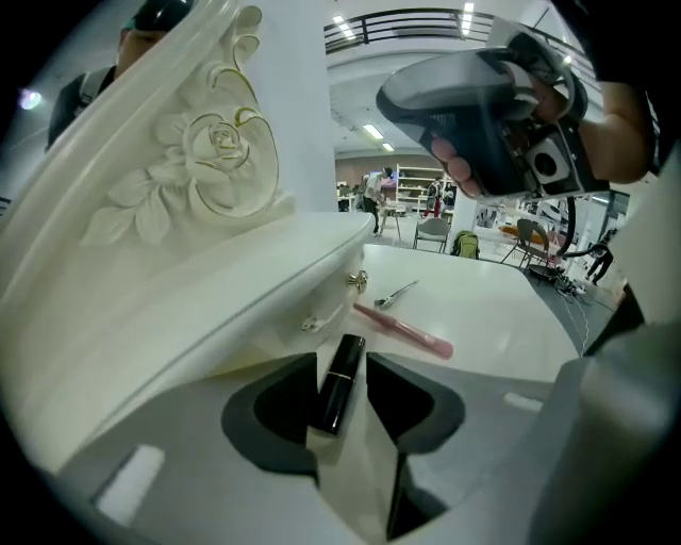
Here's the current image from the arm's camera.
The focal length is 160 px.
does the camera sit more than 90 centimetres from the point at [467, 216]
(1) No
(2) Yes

(2) Yes

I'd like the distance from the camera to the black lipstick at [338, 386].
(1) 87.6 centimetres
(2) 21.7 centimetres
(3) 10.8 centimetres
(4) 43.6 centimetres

(3) 10.8 centimetres

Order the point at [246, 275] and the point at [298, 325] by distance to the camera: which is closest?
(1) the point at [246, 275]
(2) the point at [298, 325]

(1) the point at [246, 275]

